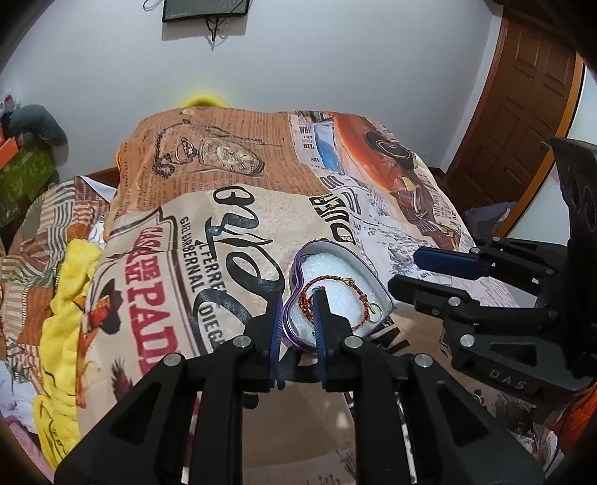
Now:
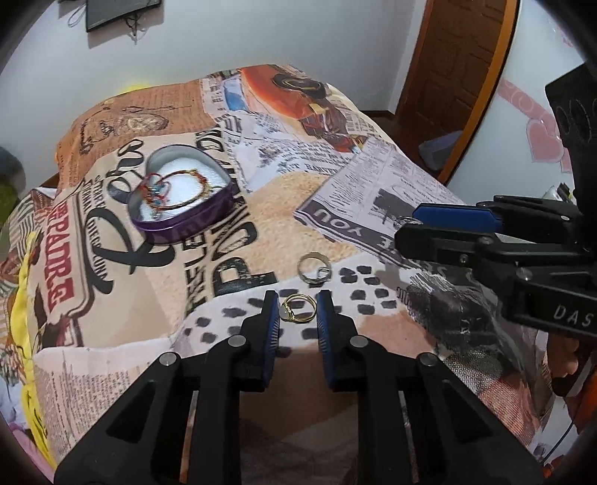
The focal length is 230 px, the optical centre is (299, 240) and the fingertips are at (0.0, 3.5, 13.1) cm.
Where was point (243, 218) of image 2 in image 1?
[403, 347]
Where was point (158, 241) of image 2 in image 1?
[306, 353]
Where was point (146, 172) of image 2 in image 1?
[299, 271]
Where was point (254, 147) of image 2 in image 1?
[379, 242]
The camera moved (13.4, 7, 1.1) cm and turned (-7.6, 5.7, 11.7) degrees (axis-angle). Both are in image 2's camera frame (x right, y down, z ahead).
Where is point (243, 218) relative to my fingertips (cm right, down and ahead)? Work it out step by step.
Match in image 1: (403, 347)
Lens distortion: too large to triangulate
Estimated depth ≈ 17.9 cm
Right of the camera = (x - centre x) · depth / focal length = (243 - 299) · 17.9 / 230 = -4.4 cm
Down from the camera = (y - centre y) · depth / focal length = (218 - 240) · 17.9 / 230 = -1.7 cm
From the fingertips = (right, down, depth) - fingertips = (-4.4, -1.7, 17.9) - (0.0, 3.5, 13.1) = (-4.4, -5.2, 4.8) cm
Would closing now pinch that exact spot? no
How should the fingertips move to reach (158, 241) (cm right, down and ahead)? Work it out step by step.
Match in image 1: (306, 353)
Lens distortion: too large to triangulate
Estimated depth ≈ 18.0 cm
Right of the camera ≈ -12.8 cm
Down from the camera ≈ 0.1 cm
From the fingertips = (right, down, depth) - fingertips = (-12.8, 0.1, 18.0) - (0.0, 3.5, 13.1) = (-12.8, -3.4, 4.9) cm
Would closing now pinch that exact spot? no
